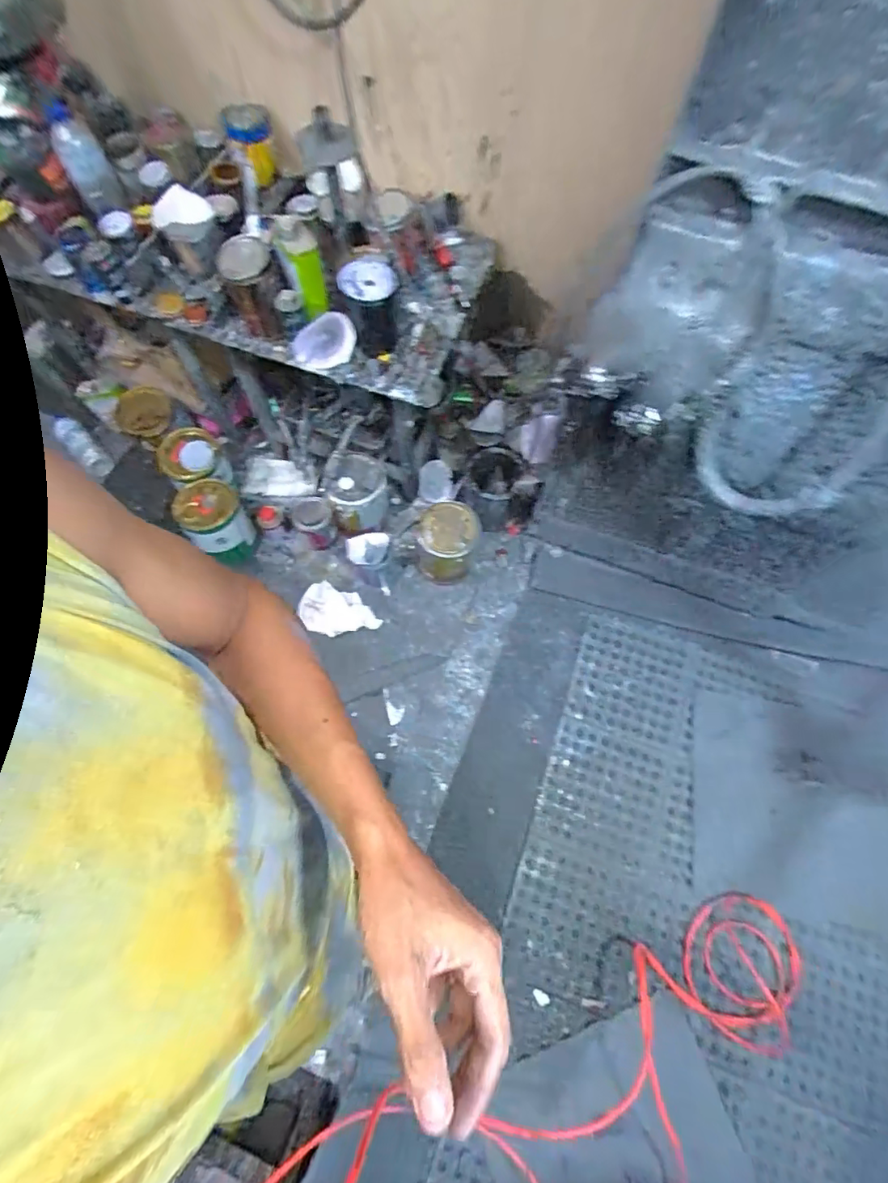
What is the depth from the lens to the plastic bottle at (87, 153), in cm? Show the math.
Edge pixels: (53, 102), (111, 211)
Physical size parallel to the image plane ≈ 24.6 cm
Size in the image = √((111 - 53)² + (211 - 102)²) = 123 px
Focal length ≈ 530 px
Depth = focal length · physical size / size in the image = 530 · 24.6 / 123 = 106.0 cm
